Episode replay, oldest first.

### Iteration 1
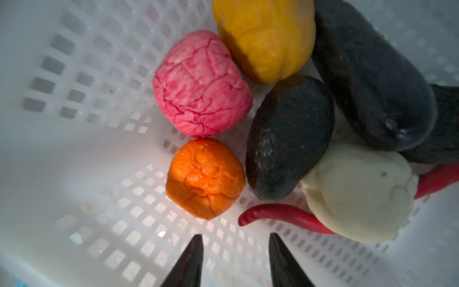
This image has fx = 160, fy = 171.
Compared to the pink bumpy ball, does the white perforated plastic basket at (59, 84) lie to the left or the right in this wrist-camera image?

Left


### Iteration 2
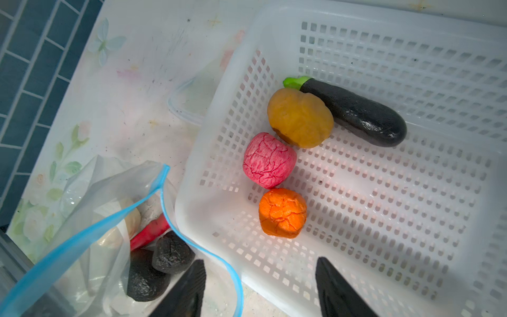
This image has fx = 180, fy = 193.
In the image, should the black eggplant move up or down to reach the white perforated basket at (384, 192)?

Down

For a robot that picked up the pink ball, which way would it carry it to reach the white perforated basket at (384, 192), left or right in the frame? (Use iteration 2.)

Right

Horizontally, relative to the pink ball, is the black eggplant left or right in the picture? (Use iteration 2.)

Right

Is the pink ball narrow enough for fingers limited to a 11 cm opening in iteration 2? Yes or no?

Yes

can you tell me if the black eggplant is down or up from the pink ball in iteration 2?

Up

